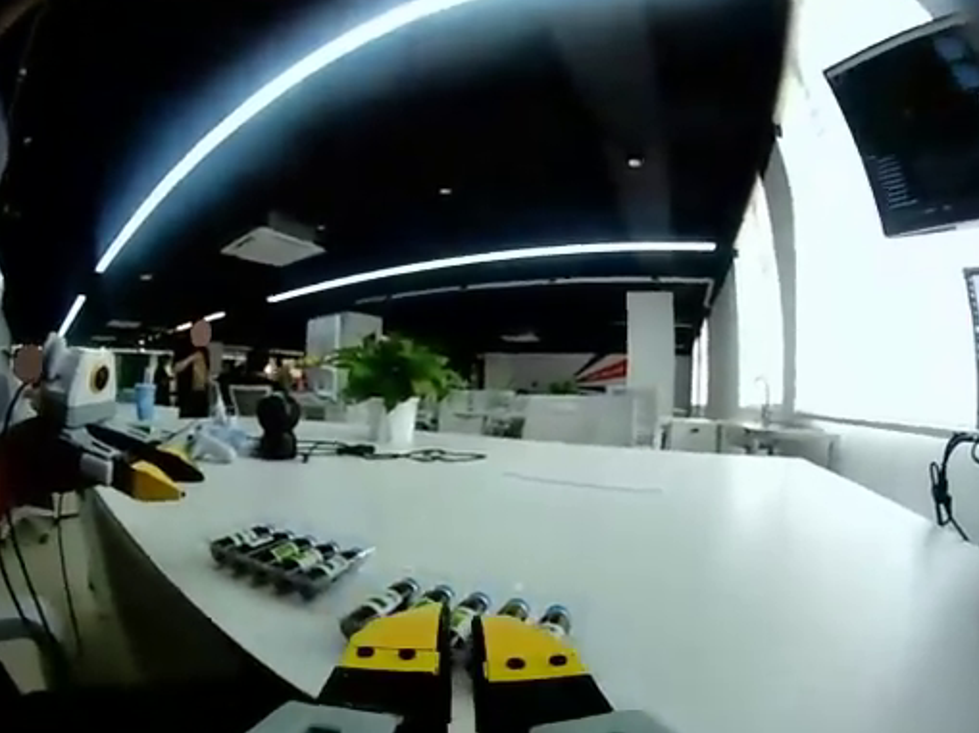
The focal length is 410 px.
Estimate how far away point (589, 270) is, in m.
4.974
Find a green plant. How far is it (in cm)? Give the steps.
Location: (391, 368)
Opposite edges: (346, 381), (445, 358)
Size in pixels = sqrt((445 - 346)**2 + (381 - 358)**2) = 102 px
Real size ~ 29.5 cm
Depth = focal length * real size / size in pixels = 410 * 29.5 / 102 = 118.6 cm
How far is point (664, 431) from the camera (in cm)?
295.6
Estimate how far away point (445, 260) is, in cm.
457.5
